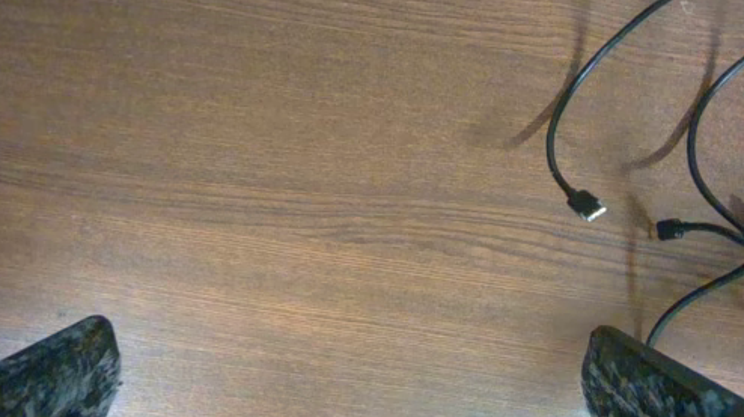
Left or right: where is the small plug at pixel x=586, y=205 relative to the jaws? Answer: right
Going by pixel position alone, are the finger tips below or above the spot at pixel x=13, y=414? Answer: above
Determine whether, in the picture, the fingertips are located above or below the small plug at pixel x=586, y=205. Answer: below
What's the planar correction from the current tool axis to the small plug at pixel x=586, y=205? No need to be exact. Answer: right 18 cm and down 12 cm
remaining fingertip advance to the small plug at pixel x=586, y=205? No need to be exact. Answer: 27 cm
